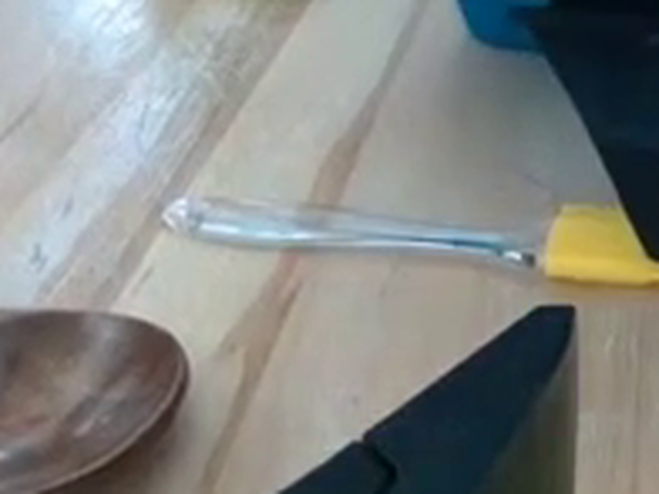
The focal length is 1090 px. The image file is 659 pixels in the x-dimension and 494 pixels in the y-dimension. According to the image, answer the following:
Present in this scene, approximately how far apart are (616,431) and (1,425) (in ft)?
0.45

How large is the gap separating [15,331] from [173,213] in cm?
7.0

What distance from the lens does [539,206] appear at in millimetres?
328

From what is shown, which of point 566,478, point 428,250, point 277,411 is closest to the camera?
point 566,478

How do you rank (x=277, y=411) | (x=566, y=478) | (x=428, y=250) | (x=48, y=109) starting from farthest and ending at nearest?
(x=48, y=109), (x=428, y=250), (x=277, y=411), (x=566, y=478)

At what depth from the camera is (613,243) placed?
30.3cm

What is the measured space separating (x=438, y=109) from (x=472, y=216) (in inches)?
2.52

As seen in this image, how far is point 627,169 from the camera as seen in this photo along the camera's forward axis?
278mm

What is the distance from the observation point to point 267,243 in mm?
332

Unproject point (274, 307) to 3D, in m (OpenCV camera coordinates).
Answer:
(-0.013, 0.016, 0.308)

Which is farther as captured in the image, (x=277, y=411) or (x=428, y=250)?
(x=428, y=250)

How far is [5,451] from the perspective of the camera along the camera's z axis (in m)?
0.26

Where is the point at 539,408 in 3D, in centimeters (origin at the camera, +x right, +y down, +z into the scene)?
(1.6, 1.2, 8.3)

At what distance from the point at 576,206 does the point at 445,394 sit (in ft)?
0.80

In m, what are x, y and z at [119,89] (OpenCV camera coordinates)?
(-0.070, -0.056, 0.415)

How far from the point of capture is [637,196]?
0.922 ft

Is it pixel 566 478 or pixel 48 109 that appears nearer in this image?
pixel 566 478

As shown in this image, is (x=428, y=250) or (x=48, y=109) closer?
(x=428, y=250)

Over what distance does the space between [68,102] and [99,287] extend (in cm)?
11.0

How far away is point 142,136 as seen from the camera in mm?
387

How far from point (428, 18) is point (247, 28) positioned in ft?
0.23

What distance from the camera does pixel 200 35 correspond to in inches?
17.48

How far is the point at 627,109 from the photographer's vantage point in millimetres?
269
